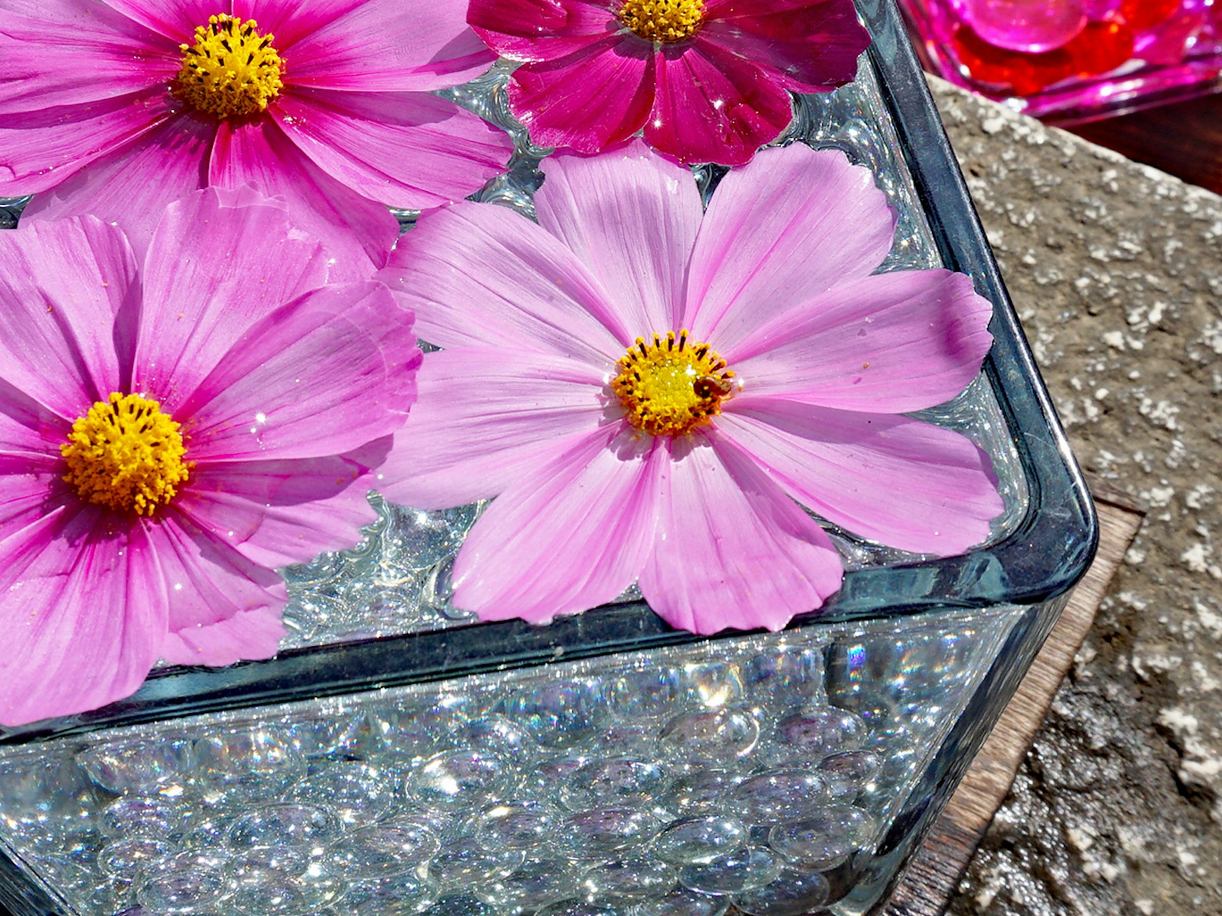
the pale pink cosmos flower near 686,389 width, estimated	0.067 meters
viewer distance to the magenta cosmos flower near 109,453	0.245 meters
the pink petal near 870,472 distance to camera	0.254 meters
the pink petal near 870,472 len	0.035 meters
